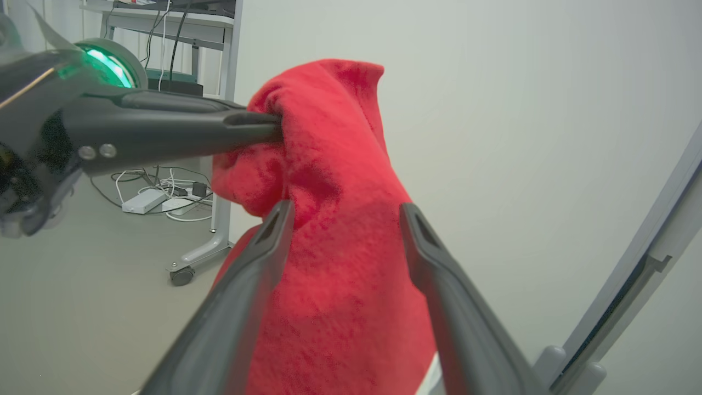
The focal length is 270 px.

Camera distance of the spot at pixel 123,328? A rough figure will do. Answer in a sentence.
Measured from the camera, the spot at pixel 123,328 is 63 cm away.
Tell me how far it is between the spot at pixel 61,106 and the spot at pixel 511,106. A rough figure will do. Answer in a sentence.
The straight-line distance between the spot at pixel 61,106 and the spot at pixel 511,106 is 58 cm.
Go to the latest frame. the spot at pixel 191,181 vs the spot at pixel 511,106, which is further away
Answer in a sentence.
Of the spot at pixel 191,181 and the spot at pixel 511,106, the camera is farther from the spot at pixel 191,181.
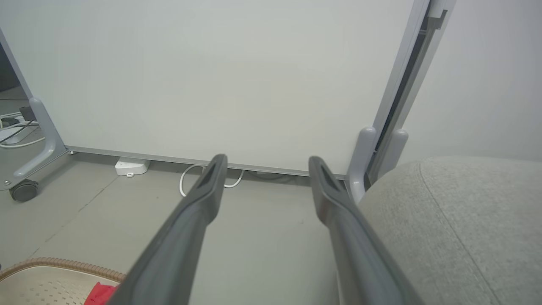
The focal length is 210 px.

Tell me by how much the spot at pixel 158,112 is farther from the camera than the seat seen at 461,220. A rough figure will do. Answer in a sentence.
Subtracting the depth of the seat seen at 461,220 from that of the spot at pixel 158,112 gives 39 cm.
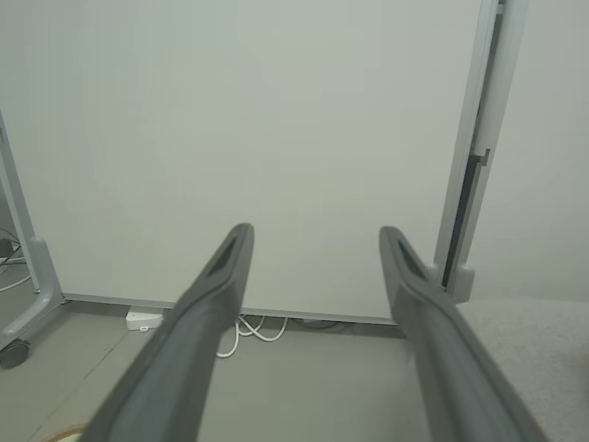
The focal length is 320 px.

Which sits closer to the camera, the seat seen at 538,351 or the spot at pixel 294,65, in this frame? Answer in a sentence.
Looking at the seat seen at 538,351 and the spot at pixel 294,65, what sits nearer the lens is the seat seen at 538,351.
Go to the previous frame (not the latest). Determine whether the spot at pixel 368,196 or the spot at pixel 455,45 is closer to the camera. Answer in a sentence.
Between the spot at pixel 368,196 and the spot at pixel 455,45, the one closer to the camera is the spot at pixel 368,196.
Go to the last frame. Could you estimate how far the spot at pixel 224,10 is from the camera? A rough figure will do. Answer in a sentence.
The range from the camera to the spot at pixel 224,10 is 56 cm.
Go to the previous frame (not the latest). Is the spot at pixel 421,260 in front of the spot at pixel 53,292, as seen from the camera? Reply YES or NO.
YES
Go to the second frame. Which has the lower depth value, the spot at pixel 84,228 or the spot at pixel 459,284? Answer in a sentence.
Out of the spot at pixel 84,228 and the spot at pixel 459,284, closest to the camera is the spot at pixel 459,284.
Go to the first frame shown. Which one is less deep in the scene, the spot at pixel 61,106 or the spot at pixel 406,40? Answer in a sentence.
Of the two, the spot at pixel 61,106 and the spot at pixel 406,40, the one nearest the camera is the spot at pixel 61,106.
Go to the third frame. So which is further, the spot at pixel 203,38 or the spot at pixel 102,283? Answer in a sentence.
Measured from the camera, the farther of the spot at pixel 203,38 and the spot at pixel 102,283 is the spot at pixel 102,283.
